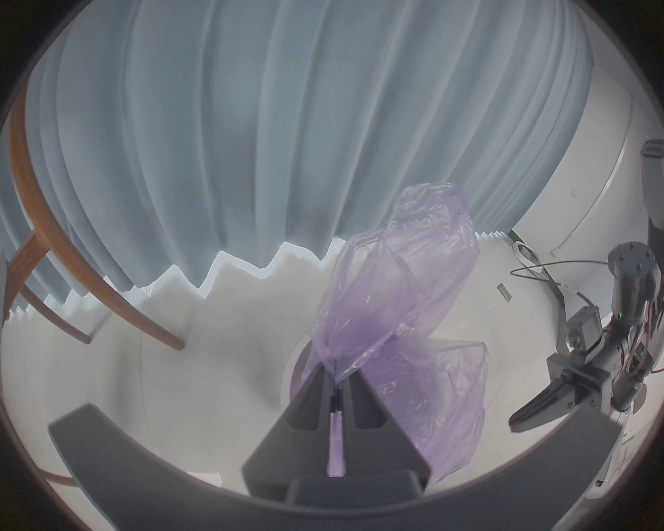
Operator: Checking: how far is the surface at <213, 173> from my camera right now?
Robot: about 32.0 cm
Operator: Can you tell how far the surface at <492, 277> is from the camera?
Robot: about 84.7 cm
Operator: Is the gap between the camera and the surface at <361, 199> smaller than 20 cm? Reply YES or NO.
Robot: NO
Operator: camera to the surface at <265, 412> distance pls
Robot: about 30.9 cm
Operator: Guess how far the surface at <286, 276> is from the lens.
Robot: about 54.3 cm
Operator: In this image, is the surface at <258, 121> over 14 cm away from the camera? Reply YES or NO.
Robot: YES
